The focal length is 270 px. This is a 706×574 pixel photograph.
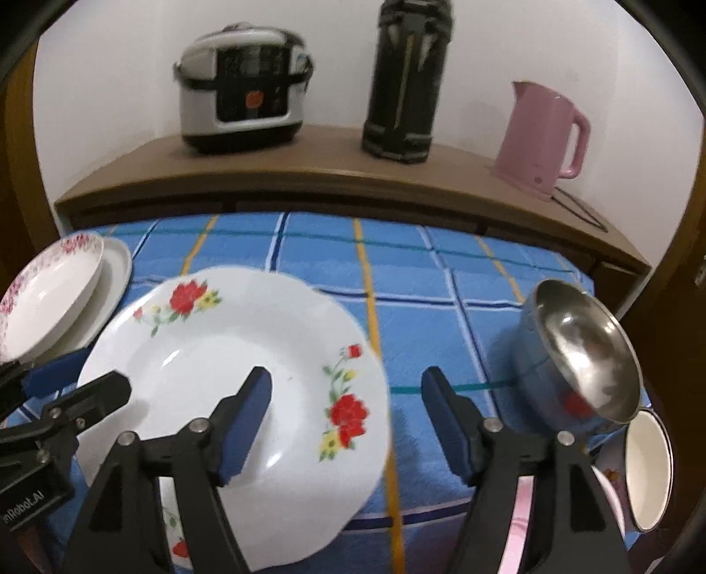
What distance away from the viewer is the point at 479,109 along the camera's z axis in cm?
51.3

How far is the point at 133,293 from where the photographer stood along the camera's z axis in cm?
18.2

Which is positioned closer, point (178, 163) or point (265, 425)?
point (265, 425)

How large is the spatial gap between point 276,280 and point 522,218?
36.1cm

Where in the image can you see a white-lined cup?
(647, 468)

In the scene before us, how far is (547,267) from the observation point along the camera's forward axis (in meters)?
0.29

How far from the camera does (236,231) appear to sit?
0.25 meters

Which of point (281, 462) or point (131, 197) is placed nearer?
point (281, 462)

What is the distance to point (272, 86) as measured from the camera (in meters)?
0.27

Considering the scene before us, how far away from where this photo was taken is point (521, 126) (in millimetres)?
343

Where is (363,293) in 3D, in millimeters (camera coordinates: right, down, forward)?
(15, -7, 212)

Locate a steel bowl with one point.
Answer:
(583, 348)

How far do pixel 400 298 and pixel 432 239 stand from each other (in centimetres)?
11.5

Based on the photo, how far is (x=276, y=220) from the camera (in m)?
0.27

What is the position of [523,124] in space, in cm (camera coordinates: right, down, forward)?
(33.3, -33.2, 33.8)

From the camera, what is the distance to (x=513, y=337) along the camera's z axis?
199 millimetres

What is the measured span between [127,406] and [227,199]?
271mm

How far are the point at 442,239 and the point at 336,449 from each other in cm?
25.6

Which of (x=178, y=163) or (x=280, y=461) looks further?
(x=178, y=163)
